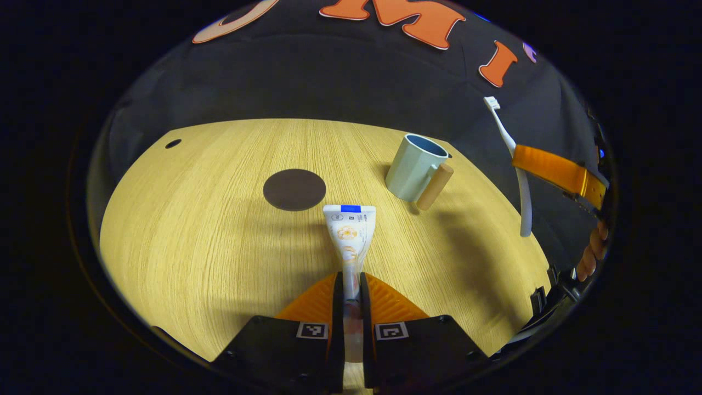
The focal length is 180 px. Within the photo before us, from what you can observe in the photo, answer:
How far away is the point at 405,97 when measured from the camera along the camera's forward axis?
0.478m

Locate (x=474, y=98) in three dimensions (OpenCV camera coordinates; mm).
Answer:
(456, -431, 414)

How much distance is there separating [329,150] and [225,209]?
0.931 ft

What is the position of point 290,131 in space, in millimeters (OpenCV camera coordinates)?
(-175, -231, 454)

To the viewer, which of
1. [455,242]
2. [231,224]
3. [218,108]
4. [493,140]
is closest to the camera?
[231,224]

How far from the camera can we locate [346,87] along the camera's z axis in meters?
0.429

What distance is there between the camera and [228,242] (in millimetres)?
197

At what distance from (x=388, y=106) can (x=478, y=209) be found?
0.469m

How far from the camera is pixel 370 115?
0.543 m

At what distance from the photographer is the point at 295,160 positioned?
36.3 centimetres

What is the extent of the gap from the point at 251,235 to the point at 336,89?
49.9 centimetres

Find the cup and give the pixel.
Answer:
[414, 167]

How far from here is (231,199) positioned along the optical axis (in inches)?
9.87

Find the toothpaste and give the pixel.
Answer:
(349, 230)

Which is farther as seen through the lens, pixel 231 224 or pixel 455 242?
pixel 455 242

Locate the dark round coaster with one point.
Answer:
(294, 189)

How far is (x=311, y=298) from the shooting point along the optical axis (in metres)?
0.090

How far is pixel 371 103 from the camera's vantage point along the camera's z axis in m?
0.495

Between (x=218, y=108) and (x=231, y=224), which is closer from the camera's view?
(x=231, y=224)

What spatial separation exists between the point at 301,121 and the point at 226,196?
395 mm
